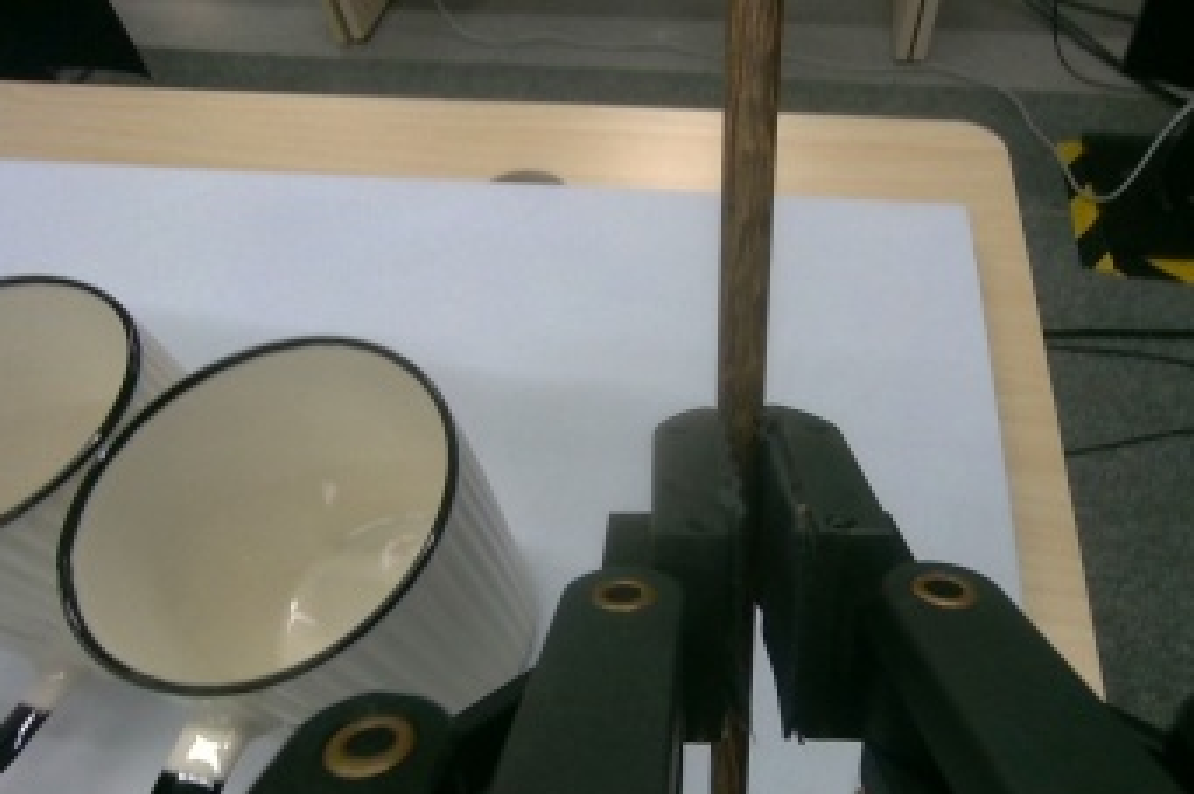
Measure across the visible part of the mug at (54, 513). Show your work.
Real size ≈ 12.1 cm
Endpoints: (54, 278), (54, 704)
Apparent size = 704 - 278 = 426 px
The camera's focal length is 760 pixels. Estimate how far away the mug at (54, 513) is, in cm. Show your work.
Distance from the camera = focal length * real size / apparent size = 760 * 12.1 / 426 = 21.6 cm
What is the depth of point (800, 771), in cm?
22.0
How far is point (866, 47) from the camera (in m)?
1.59
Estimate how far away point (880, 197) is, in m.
0.38
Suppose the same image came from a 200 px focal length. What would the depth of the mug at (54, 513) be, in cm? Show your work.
Distance from the camera = focal length * real size / apparent size = 200 * 12.1 / 426 = 5.7 cm
